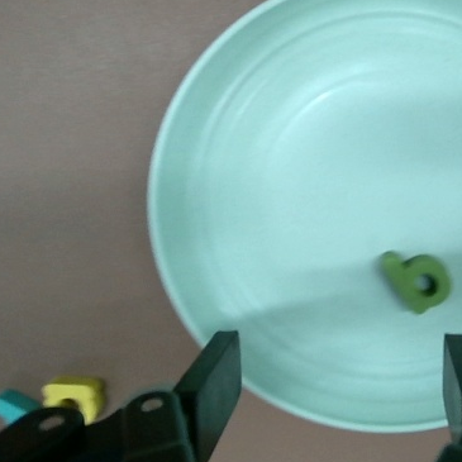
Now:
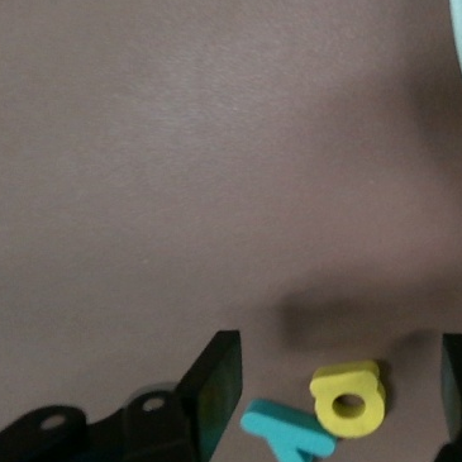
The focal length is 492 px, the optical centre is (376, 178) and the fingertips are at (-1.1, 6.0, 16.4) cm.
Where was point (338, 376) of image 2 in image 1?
[66, 385]
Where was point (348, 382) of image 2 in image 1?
[72, 391]
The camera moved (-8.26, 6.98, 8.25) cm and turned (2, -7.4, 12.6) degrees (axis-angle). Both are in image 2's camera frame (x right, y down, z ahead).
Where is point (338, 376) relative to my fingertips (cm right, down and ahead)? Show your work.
Same point in image 1: (66, 385)
Lens distortion: small
Corrected for the turn = (66, 385) rotated by (-2, 7.4, -12.6) degrees = (194, 445)
Shift in x = 194 - 338 = -144 px
Pixels from centre = 194 - 376 = -182 px
Depth = (focal length * move right - pixels from centre * move ahead) / shift = (492 * (-8.26) - (-182) * 8.25) / (-144) = (-4063.92 - (-1501.5)) / (-144) = -2562.42 / (-144) = 17.8 cm
Right of the camera = (x - centre x) * depth / focal length = (338 - 376) * 17.8 / 492 = -1.4 cm
Down from the camera = (y - centre y) * depth / focal length = (376 - 178) * 17.8 / 492 = 7.2 cm
Offset = (right, down, depth) - fingertips = (-1.4, 7.2, 17.8) - (-1.1, 6.0, 16.4) = (-0.3, 1.2, 1.4) cm
Would closing now pinch that exact spot? maybe
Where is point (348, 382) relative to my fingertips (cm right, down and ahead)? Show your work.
Same point in image 1: (72, 391)
Lens distortion: small
Corrected for the turn = (72, 391) rotated by (-2, 7.4, -12.6) degrees = (201, 450)
Shift in x = 201 - 348 = -147 px
Pixels from centre = 201 - 376 = -175 px
Depth = (focal length * move right - pixels from centre * move ahead) / shift = (492 * (-8.26) - (-175) * 8.25) / (-147) = (-4063.92 - (-1443.75)) / (-147) = -2620.17 / (-147) = 17.8 cm
Right of the camera = (x - centre x) * depth / focal length = (348 - 376) * 17.8 / 492 = -1.0 cm
Down from the camera = (y - centre y) * depth / focal length = (382 - 178) * 17.8 / 492 = 7.4 cm
Offset = (right, down, depth) - fingertips = (-1.0, 7.4, 17.8) - (-1.1, 6.0, 16.4) = (0.1, 1.4, 1.4) cm
Would closing now pinch that exact spot? maybe
